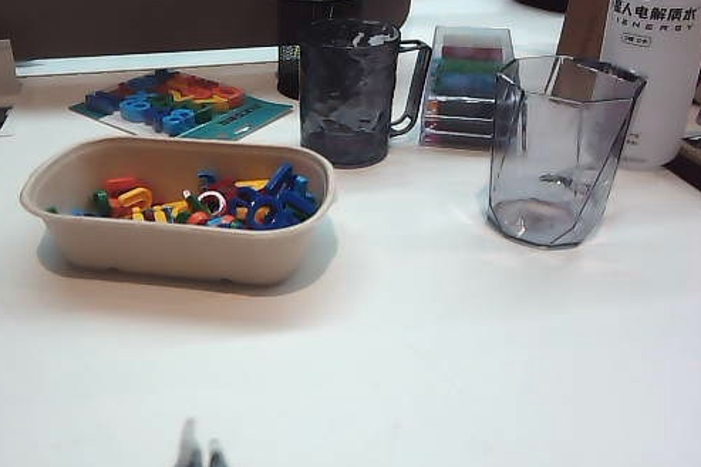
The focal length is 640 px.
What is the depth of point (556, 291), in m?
0.373
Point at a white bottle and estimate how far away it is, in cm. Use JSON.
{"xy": [657, 23], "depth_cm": 43.1}
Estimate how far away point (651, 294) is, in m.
0.369
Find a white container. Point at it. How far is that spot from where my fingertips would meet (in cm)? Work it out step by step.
Where the fingertips would meet: at (202, 462), depth ≈ 9.6 cm
White container: at (243, 255), depth ≈ 35.7 cm
Forward = object depth - fingertip depth = 35.7 - 9.6 = 26.1 cm
Right of the fingertips ≈ -0.2 cm
Down from the fingertips ≈ -1.2 cm
Total distance = √(forward² + right² + down²) = √(26.1² + (-0.2)² + (-1.2)²) = 26.1 cm
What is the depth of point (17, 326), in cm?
35.7
